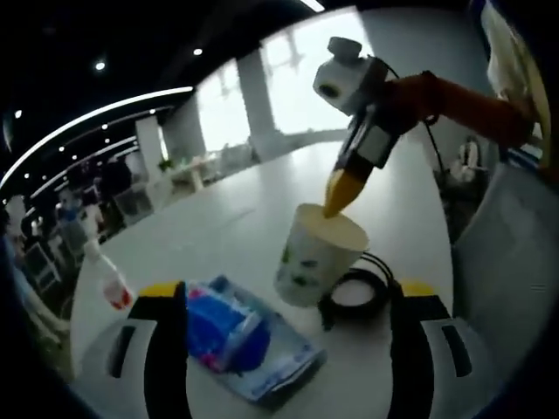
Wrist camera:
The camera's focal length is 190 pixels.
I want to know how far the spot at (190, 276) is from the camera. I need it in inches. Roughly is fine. It's 13 inches away.
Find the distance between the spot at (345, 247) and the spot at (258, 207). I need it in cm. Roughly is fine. I get 51 centimeters.
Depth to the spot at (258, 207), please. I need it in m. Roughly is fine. It's 0.61 meters away.
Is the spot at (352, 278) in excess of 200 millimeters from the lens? Yep
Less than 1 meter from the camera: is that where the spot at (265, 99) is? Nope
